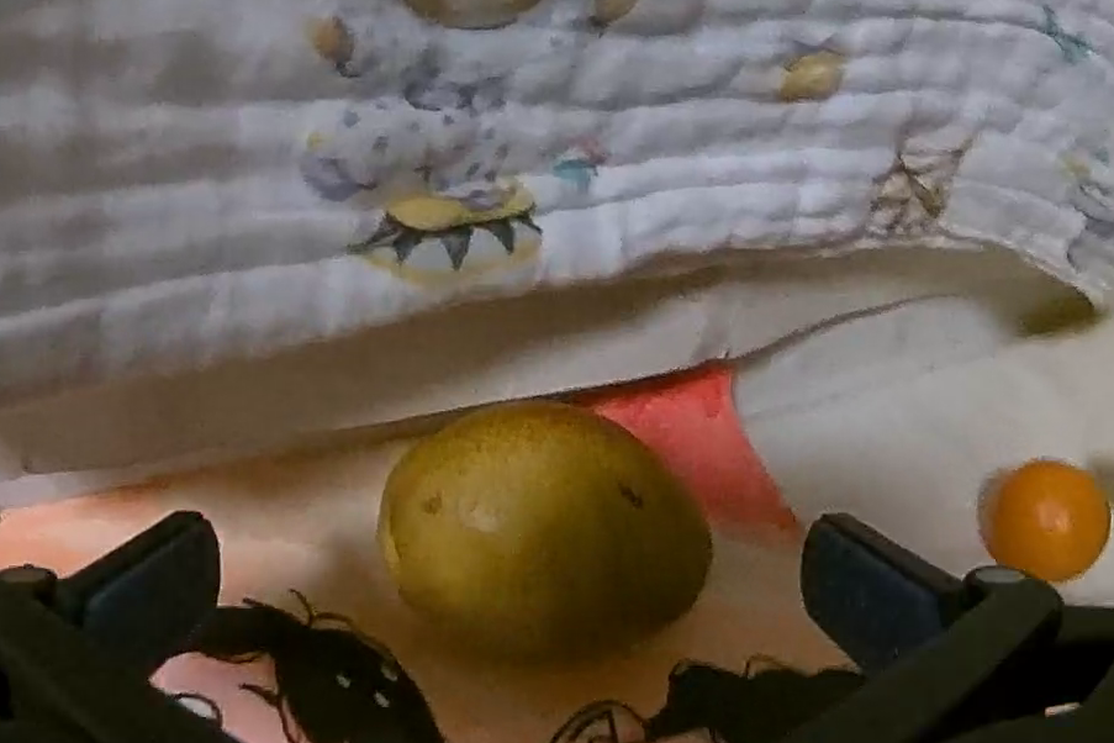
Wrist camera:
Prompt: Reading this photo left to right like a line of text, which comes first, the tan fruit at (539, 537) or the orange at (1046, 510)?
Response: the tan fruit

Prompt: Measuring horizontal pixel position from the image's left edge, is the tan fruit at (539, 537) farther from that edge than the orange at (1046, 510)?
Response: no

